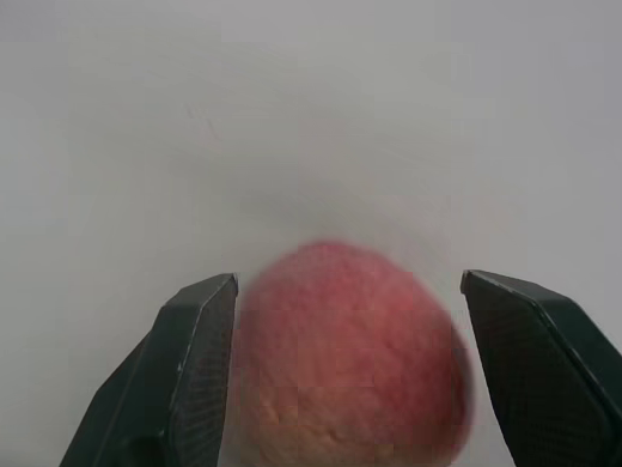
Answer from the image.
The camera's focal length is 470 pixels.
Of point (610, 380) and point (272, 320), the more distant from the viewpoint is point (272, 320).
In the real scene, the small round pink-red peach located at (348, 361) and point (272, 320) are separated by 2 centimetres, point to point.
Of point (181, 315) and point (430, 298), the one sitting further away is point (430, 298).
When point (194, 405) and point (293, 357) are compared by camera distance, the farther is point (293, 357).
